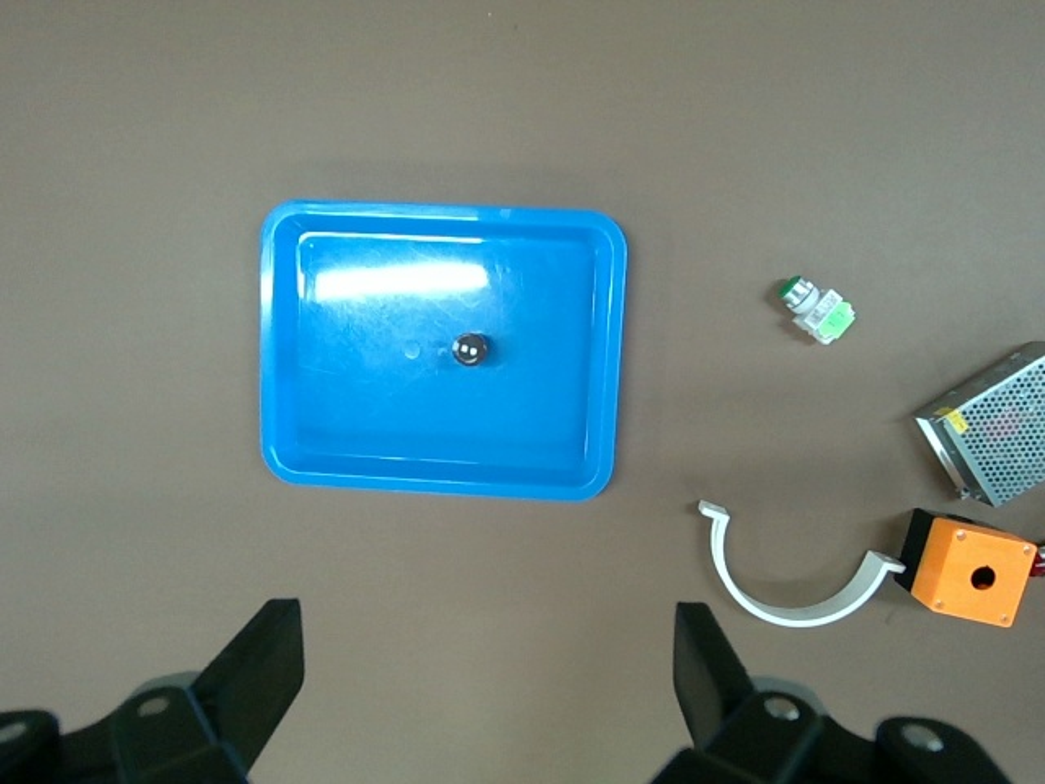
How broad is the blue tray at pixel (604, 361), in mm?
I'd say 335 mm.
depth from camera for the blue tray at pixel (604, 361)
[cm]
I'd say 57.9 cm.
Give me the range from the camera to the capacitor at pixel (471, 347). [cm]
56.3 cm or so.
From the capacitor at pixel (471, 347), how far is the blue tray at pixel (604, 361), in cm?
I'd say 12.2 cm.
